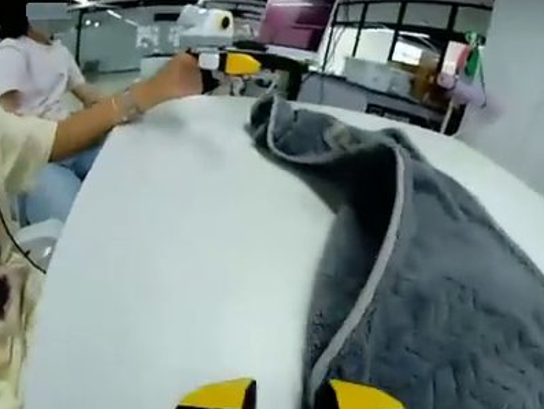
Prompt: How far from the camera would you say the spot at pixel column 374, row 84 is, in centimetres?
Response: roughly 218.4 centimetres

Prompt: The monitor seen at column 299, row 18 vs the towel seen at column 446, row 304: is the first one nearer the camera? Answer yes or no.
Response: no

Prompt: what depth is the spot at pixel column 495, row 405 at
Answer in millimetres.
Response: roughly 96 millimetres

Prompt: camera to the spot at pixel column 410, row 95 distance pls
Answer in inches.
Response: roughly 99.9 inches

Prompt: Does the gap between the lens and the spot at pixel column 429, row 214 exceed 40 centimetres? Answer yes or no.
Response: no

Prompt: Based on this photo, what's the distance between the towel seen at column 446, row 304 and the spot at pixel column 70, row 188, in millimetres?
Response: roughly 792 millimetres

